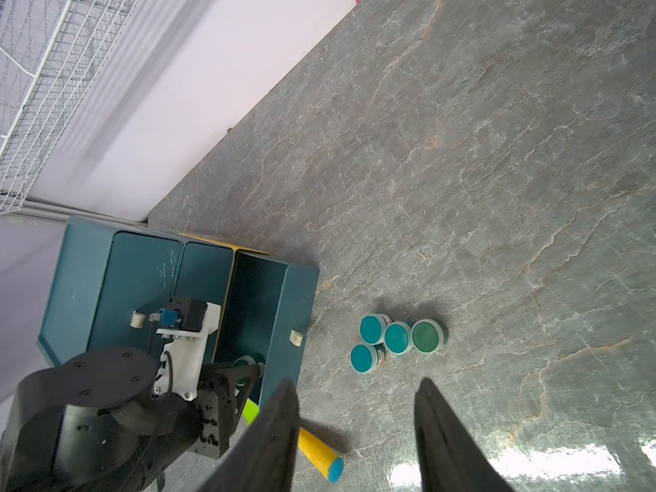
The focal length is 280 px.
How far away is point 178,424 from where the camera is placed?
0.271 meters

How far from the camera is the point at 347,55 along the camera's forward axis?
1.539 ft

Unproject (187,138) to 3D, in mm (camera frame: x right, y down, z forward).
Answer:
(-319, -231, 664)

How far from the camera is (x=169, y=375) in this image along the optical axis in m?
0.276

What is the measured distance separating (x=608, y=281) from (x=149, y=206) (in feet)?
3.220

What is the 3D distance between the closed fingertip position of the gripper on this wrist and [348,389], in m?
0.312

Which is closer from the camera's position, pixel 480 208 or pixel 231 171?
pixel 480 208

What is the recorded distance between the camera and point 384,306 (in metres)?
0.363

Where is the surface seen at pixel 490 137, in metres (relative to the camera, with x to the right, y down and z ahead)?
(0.195, -0.121, 0.311)

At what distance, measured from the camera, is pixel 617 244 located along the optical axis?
23.1cm

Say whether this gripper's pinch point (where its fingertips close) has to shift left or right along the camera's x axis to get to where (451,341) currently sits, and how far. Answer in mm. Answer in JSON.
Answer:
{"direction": "right", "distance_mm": 133}

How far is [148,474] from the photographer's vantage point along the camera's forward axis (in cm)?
23.4

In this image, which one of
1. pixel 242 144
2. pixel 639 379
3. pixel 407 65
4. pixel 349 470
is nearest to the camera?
pixel 639 379

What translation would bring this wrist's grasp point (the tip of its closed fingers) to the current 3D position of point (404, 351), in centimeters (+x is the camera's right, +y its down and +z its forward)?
(7.8, 6.3, 21.2)

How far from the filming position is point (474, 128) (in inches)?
12.71

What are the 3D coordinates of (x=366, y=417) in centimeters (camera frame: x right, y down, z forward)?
(5.2, 20.6, 35.7)

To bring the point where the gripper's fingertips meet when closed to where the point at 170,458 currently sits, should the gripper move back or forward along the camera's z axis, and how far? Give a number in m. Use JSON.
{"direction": "forward", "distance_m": 0.162}

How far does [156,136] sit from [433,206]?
2.042ft

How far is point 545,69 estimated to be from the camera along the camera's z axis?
0.936 feet

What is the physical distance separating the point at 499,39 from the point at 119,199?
90.7cm

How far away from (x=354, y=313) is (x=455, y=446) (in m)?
0.325

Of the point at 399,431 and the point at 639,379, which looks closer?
the point at 639,379

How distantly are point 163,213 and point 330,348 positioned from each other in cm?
63.0

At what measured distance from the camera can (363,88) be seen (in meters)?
0.438

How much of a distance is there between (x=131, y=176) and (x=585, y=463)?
0.936m

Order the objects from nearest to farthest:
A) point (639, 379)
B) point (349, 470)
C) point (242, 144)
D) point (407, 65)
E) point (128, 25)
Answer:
1. point (639, 379)
2. point (349, 470)
3. point (407, 65)
4. point (128, 25)
5. point (242, 144)

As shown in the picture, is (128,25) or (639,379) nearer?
(639,379)
